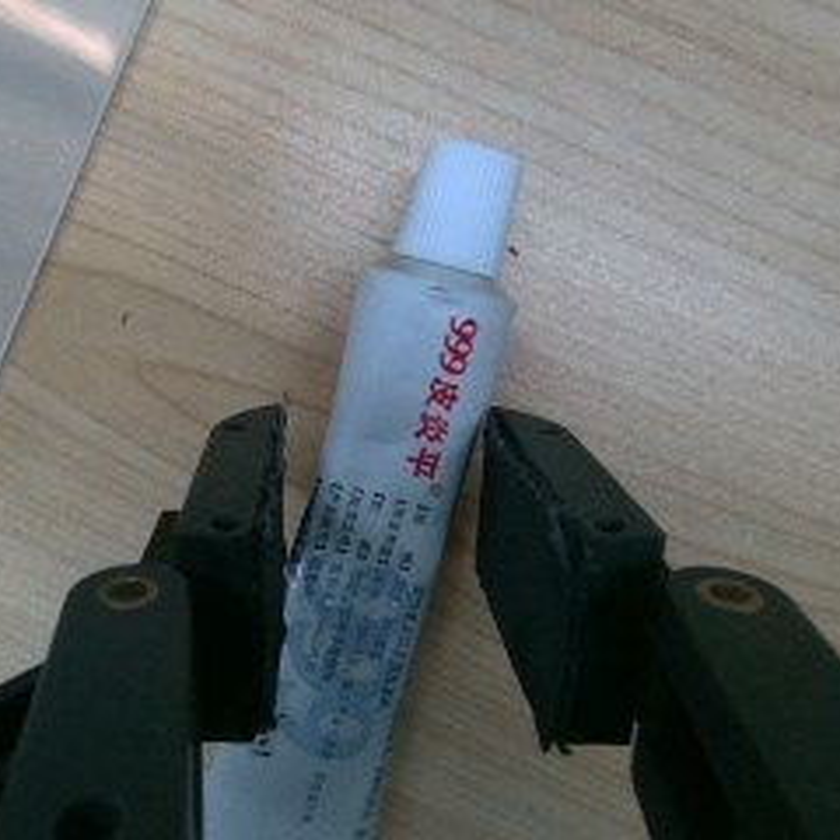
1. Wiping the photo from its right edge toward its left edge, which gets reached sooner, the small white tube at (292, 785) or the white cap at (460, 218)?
the white cap
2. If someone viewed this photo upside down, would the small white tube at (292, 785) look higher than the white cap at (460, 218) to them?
yes
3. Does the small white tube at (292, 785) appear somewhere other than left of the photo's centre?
no
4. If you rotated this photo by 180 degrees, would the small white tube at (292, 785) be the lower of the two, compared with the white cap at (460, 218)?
no
